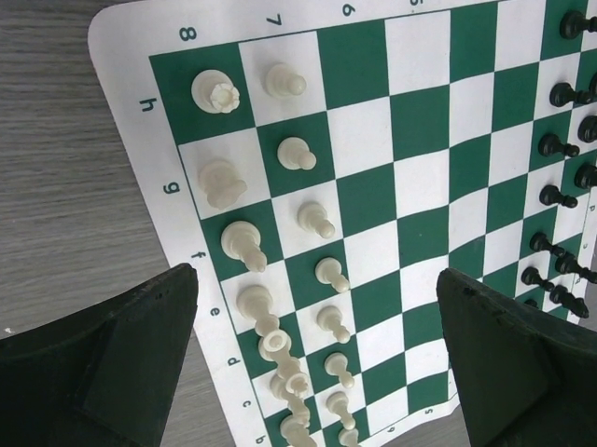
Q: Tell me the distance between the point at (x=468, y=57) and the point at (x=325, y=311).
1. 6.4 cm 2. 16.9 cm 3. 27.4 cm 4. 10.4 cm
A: 2. 16.9 cm
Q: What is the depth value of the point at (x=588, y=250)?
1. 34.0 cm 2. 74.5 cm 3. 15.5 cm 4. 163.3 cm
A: 1. 34.0 cm
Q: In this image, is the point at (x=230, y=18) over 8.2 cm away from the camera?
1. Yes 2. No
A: 1. Yes
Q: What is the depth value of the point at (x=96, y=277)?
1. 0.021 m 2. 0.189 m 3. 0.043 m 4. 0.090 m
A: 2. 0.189 m
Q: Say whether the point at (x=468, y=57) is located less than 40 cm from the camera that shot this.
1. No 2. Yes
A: 2. Yes
